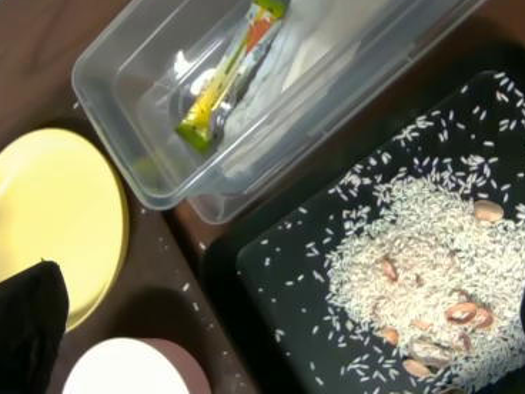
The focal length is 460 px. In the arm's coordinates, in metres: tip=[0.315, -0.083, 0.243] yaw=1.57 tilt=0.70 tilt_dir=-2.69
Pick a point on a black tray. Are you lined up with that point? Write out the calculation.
Black tray: at (258, 306)
Going straight down, the gripper lands at: (413, 248)
Gap right in the picture ≈ -0.117 m
Gap up in the picture ≈ -0.046 m
Picture right, in the arm's axes = (cos(yaw), sin(yaw)) = (cos(1.57), sin(1.57)) = (0.001, 1.000)
Picture up, in the arm's axes = (-sin(yaw), cos(yaw)) = (-1.000, 0.001)
Move = gap right * picture right + gap up * picture up = -0.117 * (0.001, 1.000) + (-0.046) * (-1.000, 0.001) = (0.046, -0.117) m
Target = tip + move = (0.315, -0.083) + (0.046, -0.117) = (0.361, -0.200) m
Distance to move = sqrt(0.046^2 + (-0.117)^2) = 0.126 m
Lined up (within 0.02 m)? 0.126 >= 0.02, so no
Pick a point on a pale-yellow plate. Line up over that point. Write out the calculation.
Pale-yellow plate: at (46, 210)
Going straight down, the gripper lands at: (413, 248)
Gap right in the picture ≈ -0.336 m
Gap up in the picture ≈ 0.027 m
Picture right, in the arm's axes = (cos(yaw), sin(yaw)) = (cos(1.57), sin(1.57)) = (0.001, 1.000)
Picture up, in the arm's axes = (-sin(yaw), cos(yaw)) = (-1.000, 0.001)
Move = gap right * picture right + gap up * picture up = -0.336 * (0.001, 1.000) + 0.027 * (-1.000, 0.001) = (-0.027, -0.336) m
Target = tip + move = (0.315, -0.083) + (-0.027, -0.336) = (0.288, -0.419) m
Distance to move = sqrt((-0.027)^2 + (-0.336)^2) = 0.337 m
Lined up before moving (within 0.02 m)? 0.337 >= 0.02, so no
